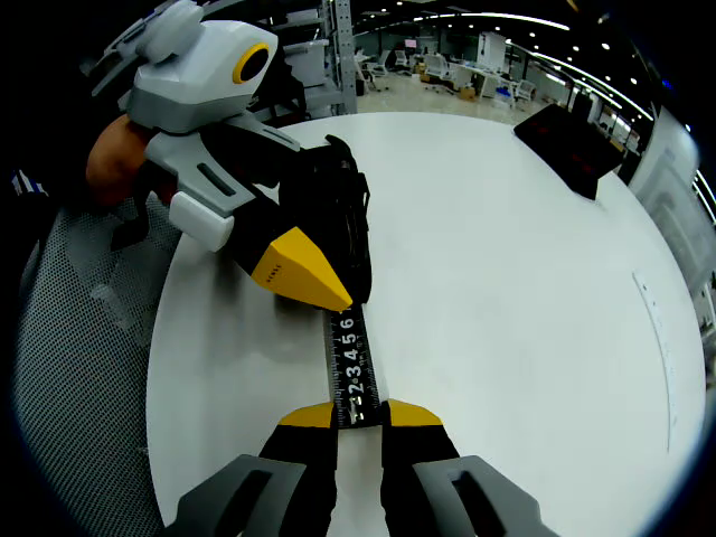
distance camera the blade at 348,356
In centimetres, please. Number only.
12.3
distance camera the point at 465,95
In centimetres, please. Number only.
243.6
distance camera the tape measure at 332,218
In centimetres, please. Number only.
12.7
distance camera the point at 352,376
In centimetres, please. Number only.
11.5
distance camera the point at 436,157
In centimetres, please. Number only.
25.8
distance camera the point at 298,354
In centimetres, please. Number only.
14.3
